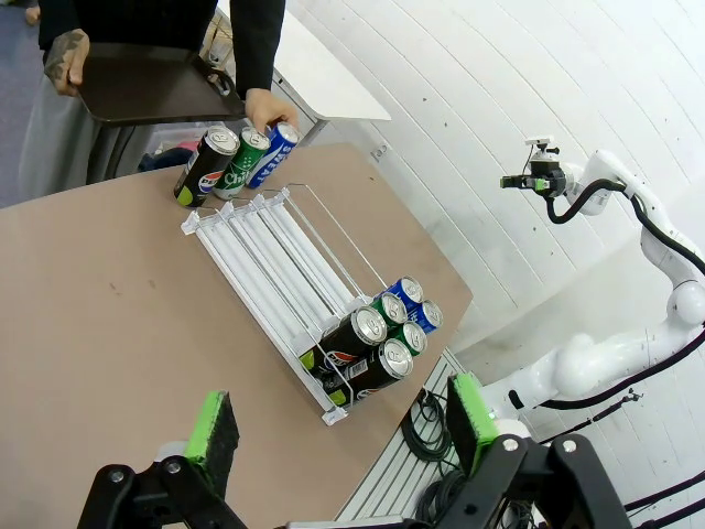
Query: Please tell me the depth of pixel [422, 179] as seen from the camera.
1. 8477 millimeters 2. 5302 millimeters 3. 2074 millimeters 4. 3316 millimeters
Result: 3
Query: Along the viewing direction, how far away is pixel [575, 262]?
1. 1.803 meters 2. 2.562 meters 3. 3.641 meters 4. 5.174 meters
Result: 1
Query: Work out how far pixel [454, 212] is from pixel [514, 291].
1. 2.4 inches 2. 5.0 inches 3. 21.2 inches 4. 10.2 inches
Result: 3
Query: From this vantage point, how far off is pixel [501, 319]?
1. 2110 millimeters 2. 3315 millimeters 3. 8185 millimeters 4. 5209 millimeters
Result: 1
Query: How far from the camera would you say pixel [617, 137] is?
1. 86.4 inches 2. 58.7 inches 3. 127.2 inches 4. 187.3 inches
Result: 2
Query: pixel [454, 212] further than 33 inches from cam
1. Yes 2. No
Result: 1
